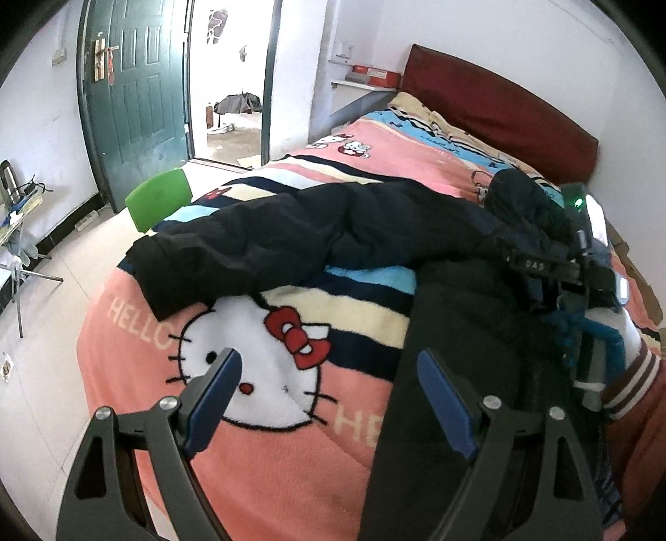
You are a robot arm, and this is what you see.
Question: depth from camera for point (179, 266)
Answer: 19.6 cm

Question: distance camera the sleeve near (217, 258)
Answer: 21.3 cm

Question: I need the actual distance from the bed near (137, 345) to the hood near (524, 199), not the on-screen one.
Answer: 79.6 cm

